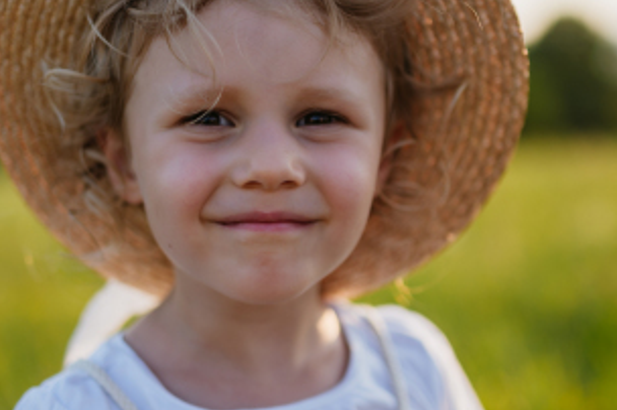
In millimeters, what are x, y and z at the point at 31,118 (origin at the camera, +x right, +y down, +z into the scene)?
(-585, -183, 1624)

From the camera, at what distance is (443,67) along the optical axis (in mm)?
1680

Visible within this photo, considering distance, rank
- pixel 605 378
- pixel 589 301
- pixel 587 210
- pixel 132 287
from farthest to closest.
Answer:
pixel 587 210
pixel 589 301
pixel 605 378
pixel 132 287

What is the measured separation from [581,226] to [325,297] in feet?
13.7

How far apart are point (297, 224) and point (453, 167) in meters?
0.58

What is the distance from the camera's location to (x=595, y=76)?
24.2 meters

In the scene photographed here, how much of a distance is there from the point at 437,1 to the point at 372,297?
3174 mm

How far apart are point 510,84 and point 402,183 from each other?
321mm

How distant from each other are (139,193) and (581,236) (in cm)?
434

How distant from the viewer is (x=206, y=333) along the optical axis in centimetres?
149

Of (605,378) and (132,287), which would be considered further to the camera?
(605,378)

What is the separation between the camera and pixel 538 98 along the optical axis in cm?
2229

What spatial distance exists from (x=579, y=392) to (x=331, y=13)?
2236 mm

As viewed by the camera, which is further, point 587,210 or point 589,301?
point 587,210

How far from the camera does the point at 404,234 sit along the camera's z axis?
181 cm

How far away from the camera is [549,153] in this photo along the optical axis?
10.5m

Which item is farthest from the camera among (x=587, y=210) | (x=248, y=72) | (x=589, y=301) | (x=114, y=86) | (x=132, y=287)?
(x=587, y=210)

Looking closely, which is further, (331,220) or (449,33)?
(449,33)

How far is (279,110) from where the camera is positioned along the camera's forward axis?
4.27 feet

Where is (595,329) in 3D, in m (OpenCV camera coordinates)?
(1.37, 0.60, 3.73)

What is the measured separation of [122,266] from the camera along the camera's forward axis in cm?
176

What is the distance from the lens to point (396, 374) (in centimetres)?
160

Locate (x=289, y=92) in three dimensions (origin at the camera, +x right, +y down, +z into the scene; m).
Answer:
(-0.03, -0.19, 1.30)
